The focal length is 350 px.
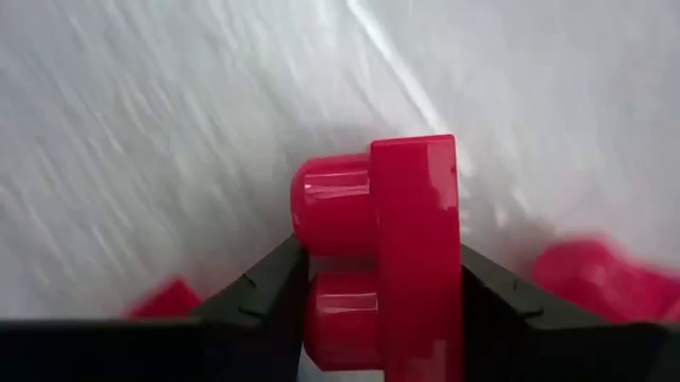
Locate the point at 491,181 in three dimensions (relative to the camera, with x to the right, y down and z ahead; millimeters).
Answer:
(52, -3, 116)

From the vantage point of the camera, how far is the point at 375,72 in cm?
11.4

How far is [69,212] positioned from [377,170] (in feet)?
0.360

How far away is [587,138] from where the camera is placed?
0.115m

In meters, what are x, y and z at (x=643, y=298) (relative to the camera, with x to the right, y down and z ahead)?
(0.086, 0.030, 0.096)

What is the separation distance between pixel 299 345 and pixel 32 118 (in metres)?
0.118

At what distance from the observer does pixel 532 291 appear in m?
0.067

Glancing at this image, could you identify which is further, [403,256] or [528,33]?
[528,33]

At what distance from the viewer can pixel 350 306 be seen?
0.281 ft

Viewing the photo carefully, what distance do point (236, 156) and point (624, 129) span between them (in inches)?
5.14

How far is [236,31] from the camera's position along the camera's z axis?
0.372 ft

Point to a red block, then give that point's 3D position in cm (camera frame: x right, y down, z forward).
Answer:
(384, 264), at (1.1, 1.7, 8.2)

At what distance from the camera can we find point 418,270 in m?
0.080

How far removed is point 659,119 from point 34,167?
212 mm

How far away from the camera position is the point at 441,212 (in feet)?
0.258

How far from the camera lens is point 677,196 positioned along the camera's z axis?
115 mm

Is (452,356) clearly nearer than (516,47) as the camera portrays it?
Yes
